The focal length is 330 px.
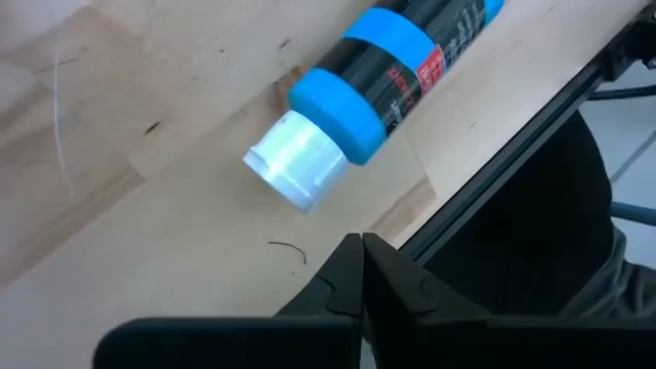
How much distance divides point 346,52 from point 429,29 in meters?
0.026

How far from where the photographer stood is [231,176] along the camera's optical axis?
0.115 meters

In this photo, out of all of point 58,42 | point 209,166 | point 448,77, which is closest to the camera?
point 58,42

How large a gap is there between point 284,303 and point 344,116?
0.087 metres

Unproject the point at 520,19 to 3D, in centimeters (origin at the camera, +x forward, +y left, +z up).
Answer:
(15.7, -9.0, 8.0)

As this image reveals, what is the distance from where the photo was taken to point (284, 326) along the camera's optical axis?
35mm

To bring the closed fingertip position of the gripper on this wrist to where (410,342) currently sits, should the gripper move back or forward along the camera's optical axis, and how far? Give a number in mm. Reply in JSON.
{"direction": "back", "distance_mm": 50}

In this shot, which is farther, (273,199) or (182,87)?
(273,199)

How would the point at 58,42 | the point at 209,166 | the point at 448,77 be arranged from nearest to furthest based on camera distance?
the point at 58,42 < the point at 209,166 < the point at 448,77

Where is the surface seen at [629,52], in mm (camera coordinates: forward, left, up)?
(193, -175, 79)

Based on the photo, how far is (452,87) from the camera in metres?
0.150

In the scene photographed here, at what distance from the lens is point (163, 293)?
4.55 inches

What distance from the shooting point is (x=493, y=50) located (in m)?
0.155

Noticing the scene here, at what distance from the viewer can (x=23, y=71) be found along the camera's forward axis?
83mm

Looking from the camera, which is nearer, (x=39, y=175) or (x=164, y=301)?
(x=39, y=175)

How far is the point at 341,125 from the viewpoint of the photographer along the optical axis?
9.5 centimetres

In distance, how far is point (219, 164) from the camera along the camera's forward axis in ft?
0.367

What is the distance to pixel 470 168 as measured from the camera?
0.171 metres

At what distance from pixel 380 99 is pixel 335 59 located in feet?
0.063

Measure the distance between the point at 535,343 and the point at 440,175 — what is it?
0.133 meters

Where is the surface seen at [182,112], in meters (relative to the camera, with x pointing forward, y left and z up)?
(0.102, 0.046, 0.023)

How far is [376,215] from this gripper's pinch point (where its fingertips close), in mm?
43

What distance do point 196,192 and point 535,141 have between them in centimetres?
18.2

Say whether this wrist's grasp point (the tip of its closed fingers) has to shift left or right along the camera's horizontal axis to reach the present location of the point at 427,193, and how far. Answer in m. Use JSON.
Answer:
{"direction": "right", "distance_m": 0.037}

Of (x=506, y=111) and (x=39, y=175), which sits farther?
(x=506, y=111)

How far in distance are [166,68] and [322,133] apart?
1.95 inches

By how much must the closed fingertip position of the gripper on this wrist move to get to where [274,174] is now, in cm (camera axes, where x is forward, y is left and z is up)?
(-1.1, 2.7, 2.3)
